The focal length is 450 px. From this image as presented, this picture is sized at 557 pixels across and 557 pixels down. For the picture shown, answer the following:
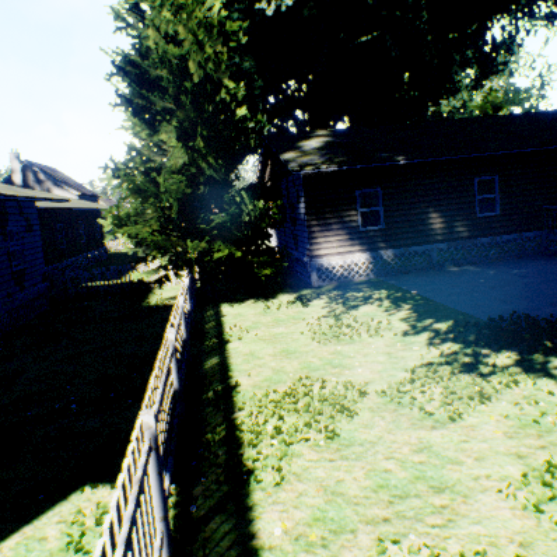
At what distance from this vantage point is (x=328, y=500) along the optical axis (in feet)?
17.6

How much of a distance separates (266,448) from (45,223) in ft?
81.3

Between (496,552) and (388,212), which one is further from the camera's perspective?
(388,212)

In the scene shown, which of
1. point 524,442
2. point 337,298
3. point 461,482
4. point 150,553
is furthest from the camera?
point 337,298

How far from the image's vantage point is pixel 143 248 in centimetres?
1611

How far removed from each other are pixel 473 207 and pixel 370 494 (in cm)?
1550

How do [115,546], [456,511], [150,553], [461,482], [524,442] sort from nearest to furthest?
[115,546], [150,553], [456,511], [461,482], [524,442]

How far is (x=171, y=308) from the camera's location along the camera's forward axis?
53.8 feet

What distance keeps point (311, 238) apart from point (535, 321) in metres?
8.55

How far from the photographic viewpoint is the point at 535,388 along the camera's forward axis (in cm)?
741

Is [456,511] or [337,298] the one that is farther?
[337,298]

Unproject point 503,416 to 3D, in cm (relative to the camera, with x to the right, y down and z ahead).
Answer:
(324, 194, 675)

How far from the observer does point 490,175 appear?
18.1 m

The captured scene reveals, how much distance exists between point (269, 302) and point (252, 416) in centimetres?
820

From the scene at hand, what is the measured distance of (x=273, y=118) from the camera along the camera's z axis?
153ft

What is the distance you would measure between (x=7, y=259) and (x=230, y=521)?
14.1 m

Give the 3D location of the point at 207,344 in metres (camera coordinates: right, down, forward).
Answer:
(-1.79, 1.62, 11.49)

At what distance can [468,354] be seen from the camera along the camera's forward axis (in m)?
9.16

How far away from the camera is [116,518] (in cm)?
319

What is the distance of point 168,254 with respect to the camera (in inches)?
593

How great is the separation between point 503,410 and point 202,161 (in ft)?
35.9

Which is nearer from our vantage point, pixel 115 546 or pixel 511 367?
pixel 115 546

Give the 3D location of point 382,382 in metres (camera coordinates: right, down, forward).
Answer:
(1.86, 1.82, 8.29)
